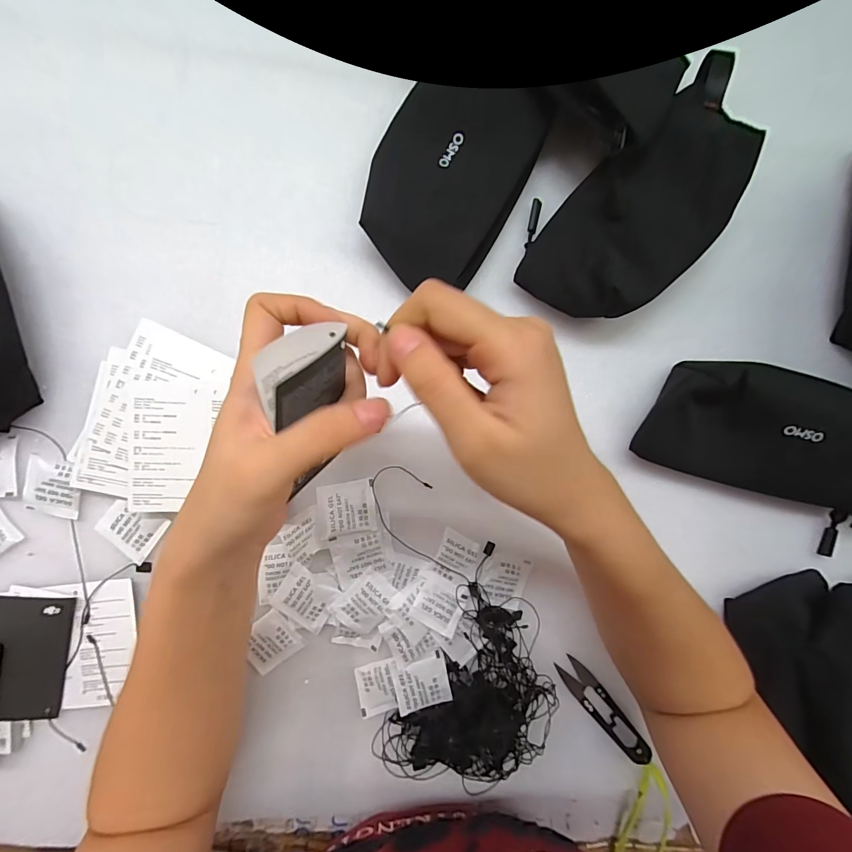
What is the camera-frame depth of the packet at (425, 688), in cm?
29.9
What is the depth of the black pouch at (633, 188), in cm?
28.2
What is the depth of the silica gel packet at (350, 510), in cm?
29.2
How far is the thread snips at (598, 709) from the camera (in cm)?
31.1
